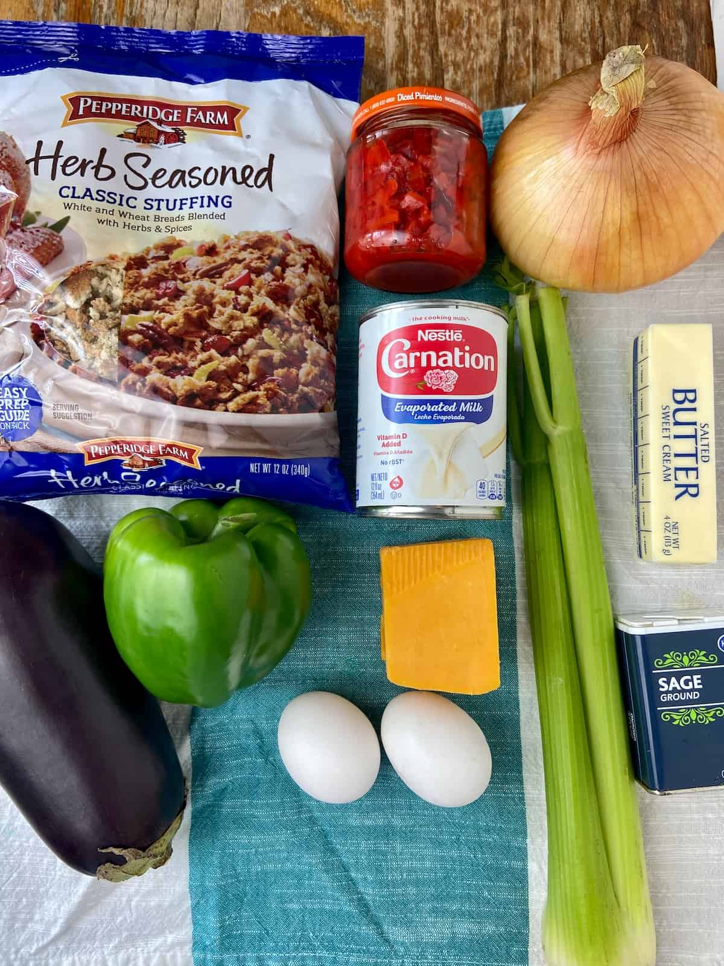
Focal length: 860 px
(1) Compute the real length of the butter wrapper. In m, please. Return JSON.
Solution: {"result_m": 0.121}
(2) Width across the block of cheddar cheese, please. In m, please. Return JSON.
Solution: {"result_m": 0.057}
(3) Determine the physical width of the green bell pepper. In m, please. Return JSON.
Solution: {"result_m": 0.096}
